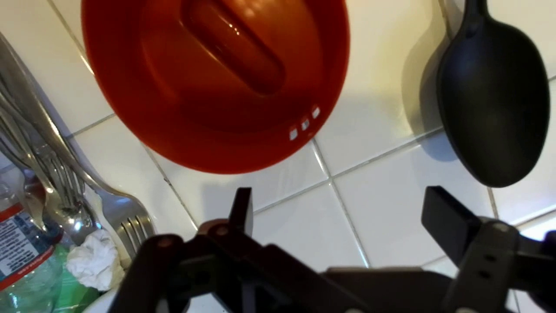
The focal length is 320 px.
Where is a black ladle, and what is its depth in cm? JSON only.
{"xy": [495, 104], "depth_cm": 20.6}
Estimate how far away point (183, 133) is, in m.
0.208
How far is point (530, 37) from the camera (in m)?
0.216
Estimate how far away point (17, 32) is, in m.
0.201
